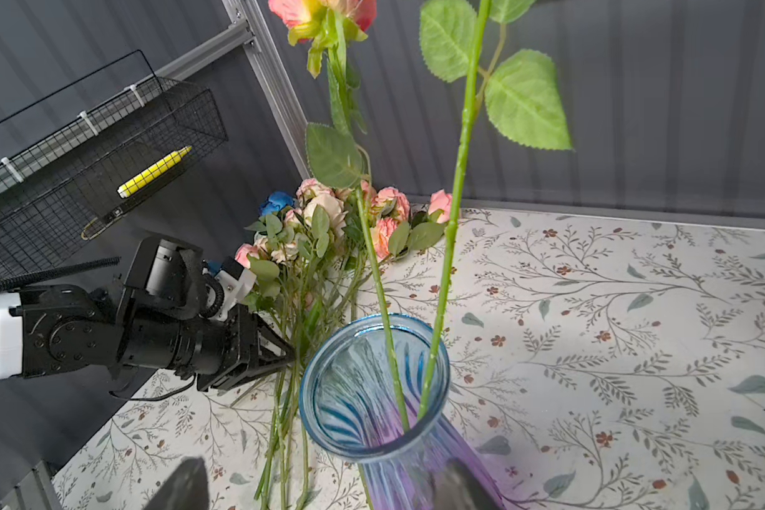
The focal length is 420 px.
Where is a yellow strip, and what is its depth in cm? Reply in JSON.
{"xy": [171, 160], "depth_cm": 61.3}
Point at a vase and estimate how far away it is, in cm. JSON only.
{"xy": [346, 401], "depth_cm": 29.4}
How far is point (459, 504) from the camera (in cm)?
7.9
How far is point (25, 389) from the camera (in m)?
0.666
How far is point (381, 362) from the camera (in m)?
0.305
